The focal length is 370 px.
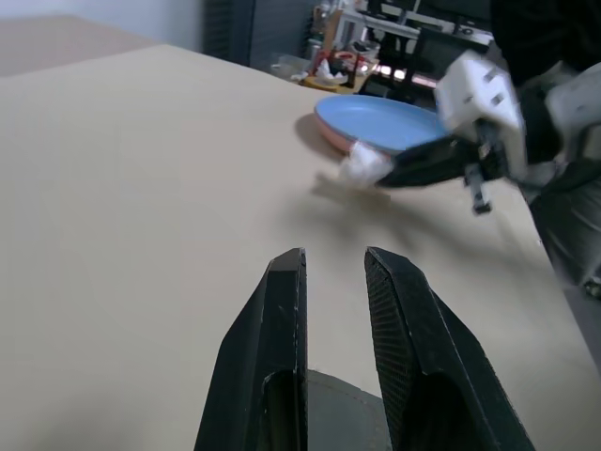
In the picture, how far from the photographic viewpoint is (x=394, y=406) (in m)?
0.070

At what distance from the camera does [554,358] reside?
243mm

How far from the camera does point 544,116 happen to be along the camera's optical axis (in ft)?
0.836

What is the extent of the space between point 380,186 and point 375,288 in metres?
0.240

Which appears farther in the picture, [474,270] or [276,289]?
[474,270]

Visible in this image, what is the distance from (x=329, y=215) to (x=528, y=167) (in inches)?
6.00

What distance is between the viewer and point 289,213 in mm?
306

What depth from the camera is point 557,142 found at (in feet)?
0.841

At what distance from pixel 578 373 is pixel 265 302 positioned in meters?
0.263

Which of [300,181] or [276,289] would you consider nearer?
[276,289]

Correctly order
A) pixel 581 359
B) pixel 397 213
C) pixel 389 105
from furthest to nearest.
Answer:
pixel 389 105, pixel 397 213, pixel 581 359

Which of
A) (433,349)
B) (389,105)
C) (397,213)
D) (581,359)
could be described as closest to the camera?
(433,349)

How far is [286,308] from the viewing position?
6.9cm

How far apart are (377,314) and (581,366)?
24.1cm

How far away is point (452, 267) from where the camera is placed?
0.296m

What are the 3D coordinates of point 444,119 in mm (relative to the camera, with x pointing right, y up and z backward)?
(98, 73, -251)

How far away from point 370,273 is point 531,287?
0.268m

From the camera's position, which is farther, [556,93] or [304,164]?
[304,164]

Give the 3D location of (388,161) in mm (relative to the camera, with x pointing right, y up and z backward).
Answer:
(74, 56, -314)

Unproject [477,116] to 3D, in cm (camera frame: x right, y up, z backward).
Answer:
(11.2, 7.0, -23.2)

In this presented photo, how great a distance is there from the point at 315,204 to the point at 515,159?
155 millimetres

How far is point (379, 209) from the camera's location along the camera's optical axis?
0.339m

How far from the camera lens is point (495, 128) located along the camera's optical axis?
241mm
